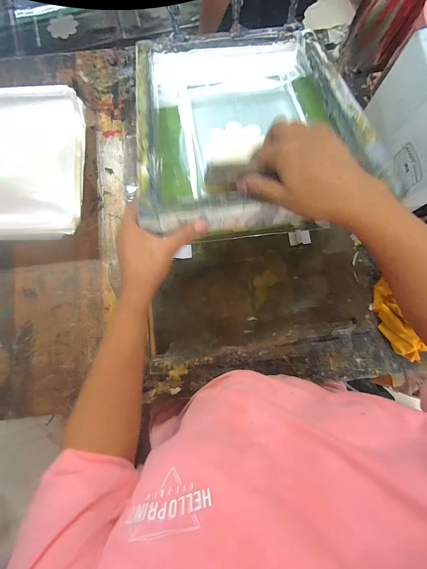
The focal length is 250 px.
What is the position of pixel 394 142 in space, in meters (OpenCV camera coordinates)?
(0.281, -0.221, 0.391)

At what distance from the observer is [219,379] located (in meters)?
0.439

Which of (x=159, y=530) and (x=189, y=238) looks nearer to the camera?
(x=159, y=530)

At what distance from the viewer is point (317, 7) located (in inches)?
68.75

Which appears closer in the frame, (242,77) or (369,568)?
(369,568)

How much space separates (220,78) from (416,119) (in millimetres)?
359

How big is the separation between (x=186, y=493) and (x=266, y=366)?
270 mm

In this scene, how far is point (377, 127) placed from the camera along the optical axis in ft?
1.379

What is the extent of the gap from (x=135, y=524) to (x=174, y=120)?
0.550 m

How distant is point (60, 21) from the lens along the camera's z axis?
983 millimetres

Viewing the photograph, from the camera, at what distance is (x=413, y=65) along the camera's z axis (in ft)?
1.126

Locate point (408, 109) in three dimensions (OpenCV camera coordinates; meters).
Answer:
(0.278, -0.248, 0.358)

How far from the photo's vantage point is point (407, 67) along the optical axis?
352 millimetres

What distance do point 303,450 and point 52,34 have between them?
149.9 cm

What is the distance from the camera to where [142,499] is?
215 millimetres

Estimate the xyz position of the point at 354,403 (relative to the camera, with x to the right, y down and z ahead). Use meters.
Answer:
(0.153, 0.129, 0.274)

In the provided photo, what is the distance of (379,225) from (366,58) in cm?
51.3

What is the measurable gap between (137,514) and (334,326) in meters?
0.397

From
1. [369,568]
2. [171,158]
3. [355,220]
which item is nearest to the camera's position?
[369,568]

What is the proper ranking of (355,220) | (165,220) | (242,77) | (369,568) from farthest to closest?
(242,77) → (165,220) → (355,220) → (369,568)

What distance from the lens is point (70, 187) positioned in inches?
16.82

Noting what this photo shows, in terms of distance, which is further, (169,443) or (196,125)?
(196,125)

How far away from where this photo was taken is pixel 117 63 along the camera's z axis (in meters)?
0.555
